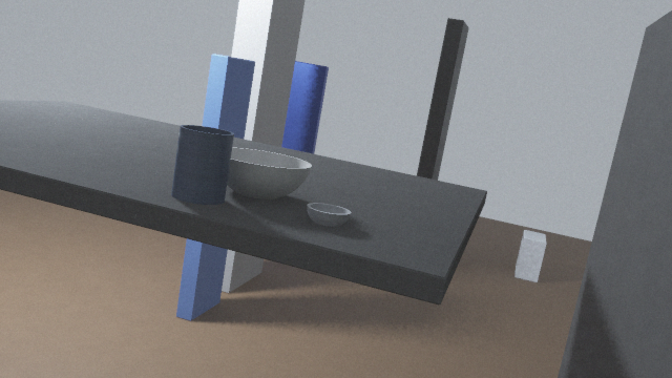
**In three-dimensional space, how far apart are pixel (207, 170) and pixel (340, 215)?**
approx. 16.9 cm

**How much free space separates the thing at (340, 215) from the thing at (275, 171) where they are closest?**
approx. 5.3 cm

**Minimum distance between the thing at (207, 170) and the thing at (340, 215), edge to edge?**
approx. 10.4 cm

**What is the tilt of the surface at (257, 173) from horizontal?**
approx. 73°

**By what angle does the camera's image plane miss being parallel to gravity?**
approx. 10°

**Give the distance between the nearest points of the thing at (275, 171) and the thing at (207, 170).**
approx. 0.6 cm

